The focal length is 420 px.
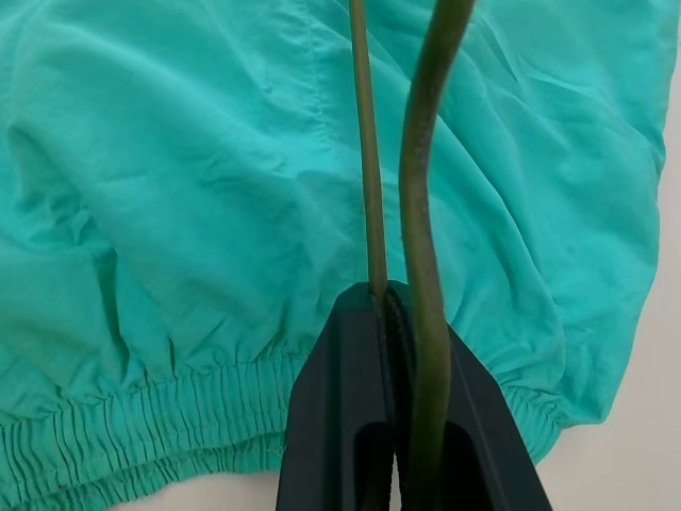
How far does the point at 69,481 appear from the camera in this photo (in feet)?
0.354

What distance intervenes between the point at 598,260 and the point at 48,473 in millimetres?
187

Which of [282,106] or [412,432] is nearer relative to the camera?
[412,432]

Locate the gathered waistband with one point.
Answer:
(160,425)

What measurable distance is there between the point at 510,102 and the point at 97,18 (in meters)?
0.137

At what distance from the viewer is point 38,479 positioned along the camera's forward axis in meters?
0.107

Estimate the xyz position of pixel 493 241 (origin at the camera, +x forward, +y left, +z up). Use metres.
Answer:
(0.137, -0.051, 0.006)

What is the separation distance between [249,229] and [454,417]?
2.93 inches

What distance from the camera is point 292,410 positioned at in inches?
2.42

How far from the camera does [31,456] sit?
0.350 feet

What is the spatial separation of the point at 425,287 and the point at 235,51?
0.100 m

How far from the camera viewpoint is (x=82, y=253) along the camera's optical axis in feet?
0.358

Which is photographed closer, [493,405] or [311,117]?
[493,405]

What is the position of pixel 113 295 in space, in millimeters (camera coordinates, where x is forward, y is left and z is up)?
(111, 60, -10)

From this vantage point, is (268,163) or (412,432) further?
(268,163)

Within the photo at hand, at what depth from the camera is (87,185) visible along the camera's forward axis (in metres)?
0.104

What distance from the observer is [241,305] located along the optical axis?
0.112 m

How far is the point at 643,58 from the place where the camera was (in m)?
0.195
